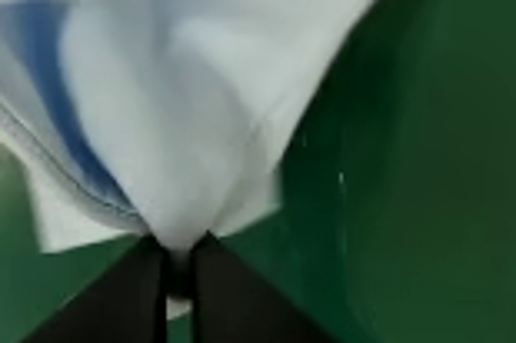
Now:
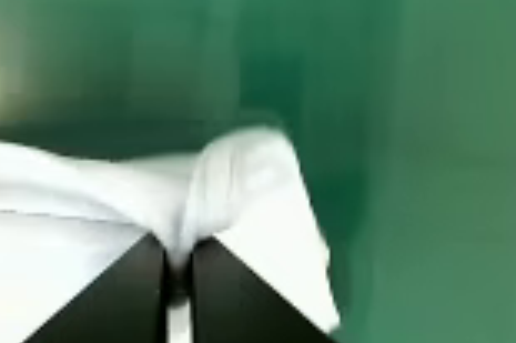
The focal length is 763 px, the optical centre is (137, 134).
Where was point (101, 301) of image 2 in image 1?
on the gripper
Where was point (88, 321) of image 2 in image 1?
on the gripper
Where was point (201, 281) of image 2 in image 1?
on the gripper
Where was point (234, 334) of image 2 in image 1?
on the gripper
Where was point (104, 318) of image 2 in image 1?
on the gripper
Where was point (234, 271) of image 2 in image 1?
on the gripper
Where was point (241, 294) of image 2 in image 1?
on the gripper
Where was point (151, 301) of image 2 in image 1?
on the gripper
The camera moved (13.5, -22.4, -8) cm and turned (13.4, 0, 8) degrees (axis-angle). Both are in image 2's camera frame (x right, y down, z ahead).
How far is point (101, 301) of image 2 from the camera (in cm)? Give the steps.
In image 1: it moves with the camera, so can't triangulate
Estimated depth ≈ 12.8 cm
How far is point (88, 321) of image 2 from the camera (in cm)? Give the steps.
In image 1: it moves with the camera, so can't triangulate
Estimated depth ≈ 12.0 cm
